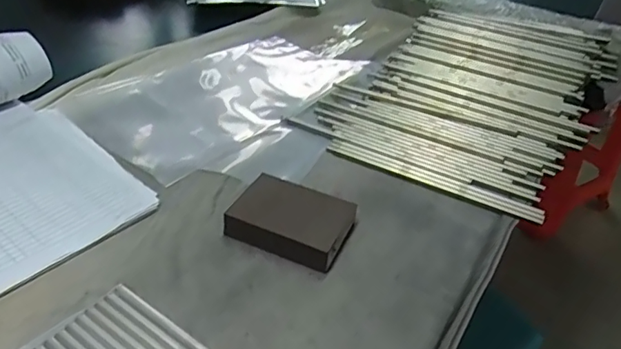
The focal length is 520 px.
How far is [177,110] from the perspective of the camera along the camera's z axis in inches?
25.54

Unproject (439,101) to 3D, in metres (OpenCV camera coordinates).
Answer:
(0.162, -0.092, 0.653)

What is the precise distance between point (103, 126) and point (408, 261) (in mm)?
367

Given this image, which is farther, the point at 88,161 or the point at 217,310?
the point at 88,161

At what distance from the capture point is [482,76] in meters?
0.699

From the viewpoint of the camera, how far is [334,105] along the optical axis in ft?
2.151

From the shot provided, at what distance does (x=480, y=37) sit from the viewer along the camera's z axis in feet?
2.403

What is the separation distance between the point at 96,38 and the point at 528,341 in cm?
103.7

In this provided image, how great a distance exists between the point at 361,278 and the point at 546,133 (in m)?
0.323

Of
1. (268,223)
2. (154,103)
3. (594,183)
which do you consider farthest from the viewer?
(594,183)

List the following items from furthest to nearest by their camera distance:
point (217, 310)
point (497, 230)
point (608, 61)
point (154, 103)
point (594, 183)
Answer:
point (594, 183) → point (608, 61) → point (154, 103) → point (497, 230) → point (217, 310)

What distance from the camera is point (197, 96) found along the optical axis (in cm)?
67.2

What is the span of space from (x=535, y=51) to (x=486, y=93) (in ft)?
0.416

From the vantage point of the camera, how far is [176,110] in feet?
2.130

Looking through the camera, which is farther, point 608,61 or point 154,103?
point 608,61

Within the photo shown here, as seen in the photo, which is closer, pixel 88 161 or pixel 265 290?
pixel 265 290

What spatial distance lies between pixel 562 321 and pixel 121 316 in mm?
1548

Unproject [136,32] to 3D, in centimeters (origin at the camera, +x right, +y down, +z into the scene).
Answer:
(-34.9, -28.7, 105.1)

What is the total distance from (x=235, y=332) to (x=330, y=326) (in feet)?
0.226

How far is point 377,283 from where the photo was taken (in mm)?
425

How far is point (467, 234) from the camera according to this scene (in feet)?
1.562

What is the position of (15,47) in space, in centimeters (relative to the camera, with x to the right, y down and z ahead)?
(-32.8, -14.1, 58.1)

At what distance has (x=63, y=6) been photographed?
1.022 metres
